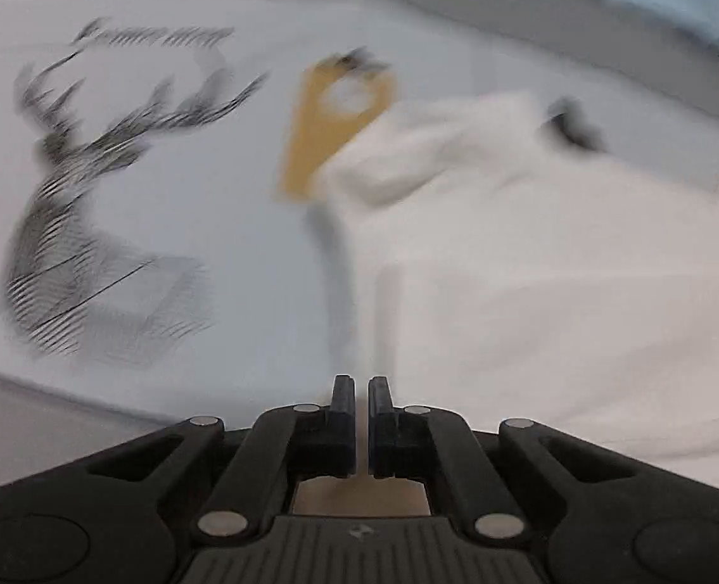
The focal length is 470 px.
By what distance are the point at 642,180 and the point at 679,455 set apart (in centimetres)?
21.0

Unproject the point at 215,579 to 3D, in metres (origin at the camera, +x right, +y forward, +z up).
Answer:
(-0.018, 0.050, -0.037)

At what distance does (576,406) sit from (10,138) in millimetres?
385

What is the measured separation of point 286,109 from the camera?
0.278m

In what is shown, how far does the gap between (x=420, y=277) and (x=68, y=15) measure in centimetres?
35.5

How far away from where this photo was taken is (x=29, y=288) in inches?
8.32

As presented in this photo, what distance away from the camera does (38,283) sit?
213 mm

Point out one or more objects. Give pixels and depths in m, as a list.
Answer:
- printed bedsheet (226, 228): 0.243 m
- white garment (598, 306): 0.244 m

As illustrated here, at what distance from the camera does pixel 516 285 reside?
23.7 centimetres

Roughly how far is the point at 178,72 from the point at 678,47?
0.549 m

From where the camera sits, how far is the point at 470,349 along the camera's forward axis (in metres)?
0.222

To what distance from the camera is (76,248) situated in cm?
22.4

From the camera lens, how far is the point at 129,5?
295 mm

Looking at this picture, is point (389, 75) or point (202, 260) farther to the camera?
point (389, 75)

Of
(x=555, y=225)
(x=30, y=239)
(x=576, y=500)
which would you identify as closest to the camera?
(x=576, y=500)

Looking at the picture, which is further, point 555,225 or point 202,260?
point 555,225

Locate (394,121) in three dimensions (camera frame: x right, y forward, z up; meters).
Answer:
(0.020, 0.253, 0.097)

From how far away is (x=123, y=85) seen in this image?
265 mm
